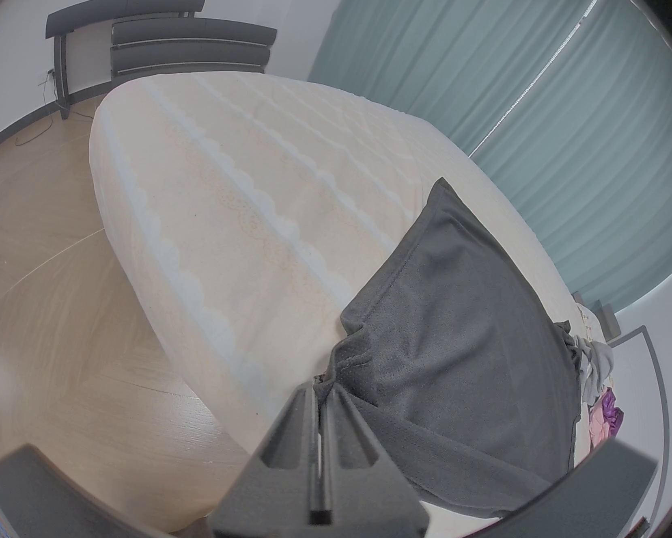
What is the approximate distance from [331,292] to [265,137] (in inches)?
7.24

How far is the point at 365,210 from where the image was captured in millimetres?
200

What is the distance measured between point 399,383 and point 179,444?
0.500 m

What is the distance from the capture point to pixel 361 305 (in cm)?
13.8

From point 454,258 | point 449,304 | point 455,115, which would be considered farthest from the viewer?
point 455,115

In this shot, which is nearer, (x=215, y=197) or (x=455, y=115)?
(x=215, y=197)

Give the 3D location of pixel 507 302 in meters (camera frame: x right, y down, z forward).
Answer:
(0.224, 0.041, 0.230)

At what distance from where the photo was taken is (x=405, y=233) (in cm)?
21.2

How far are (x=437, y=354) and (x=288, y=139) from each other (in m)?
0.253

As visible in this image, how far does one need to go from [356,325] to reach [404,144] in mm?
431

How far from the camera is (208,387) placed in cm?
9.6

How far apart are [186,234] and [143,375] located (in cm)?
45.8

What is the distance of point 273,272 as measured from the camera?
12.4 cm

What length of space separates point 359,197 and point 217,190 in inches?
5.21

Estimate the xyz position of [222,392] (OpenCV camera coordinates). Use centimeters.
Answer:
(-6.0, 6.6, 9.2)

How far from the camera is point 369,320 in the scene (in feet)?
0.419

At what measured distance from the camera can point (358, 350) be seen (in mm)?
111

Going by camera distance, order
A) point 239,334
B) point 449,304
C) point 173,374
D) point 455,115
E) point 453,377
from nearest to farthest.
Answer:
1. point 239,334
2. point 453,377
3. point 449,304
4. point 173,374
5. point 455,115

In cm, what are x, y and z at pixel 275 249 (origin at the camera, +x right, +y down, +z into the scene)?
(-3.9, -1.3, 13.2)

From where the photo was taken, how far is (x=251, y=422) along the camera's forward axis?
0.293 ft

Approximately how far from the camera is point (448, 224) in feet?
0.848

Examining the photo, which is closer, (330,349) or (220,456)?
(330,349)

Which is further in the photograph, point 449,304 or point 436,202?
point 436,202
